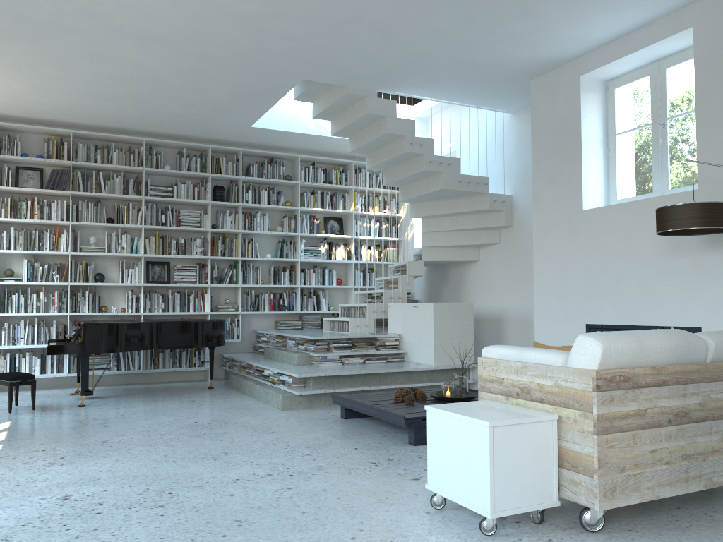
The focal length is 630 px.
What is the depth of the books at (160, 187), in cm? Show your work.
Opposite edges: (149, 187), (171, 187)
Physical span ≈ 29.1 cm
Apparent span = 171 − 149 = 22 px
Depth = focal length × physical span ÷ apparent span = 630 × 29.1 ÷ 22 = 833.3 cm
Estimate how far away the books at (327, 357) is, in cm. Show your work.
Opposite edges: (312, 357), (339, 357)
Physical span ≈ 29.5 cm
Apparent span = 339 − 312 = 27 px
Depth = focal length × physical span ÷ apparent span = 630 × 29.5 ÷ 27 = 688.3 cm
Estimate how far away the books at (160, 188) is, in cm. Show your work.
Opposite edges: (149, 188), (172, 189)
Physical span ≈ 30.0 cm
Apparent span = √((172 − 149)² + (189 − 188)²) = 23 px
Depth = focal length × physical span ÷ apparent span = 630 × 30.0 ÷ 23 = 821.7 cm
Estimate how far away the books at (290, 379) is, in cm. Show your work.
Opposite edges: (279, 377), (305, 381)
Physical span ≈ 26.1 cm
Apparent span = √((305 − 279)² + (381 − 377)²) = 26 px
Depth = focal length × physical span ÷ apparent span = 630 × 26.1 ÷ 26 = 632.4 cm
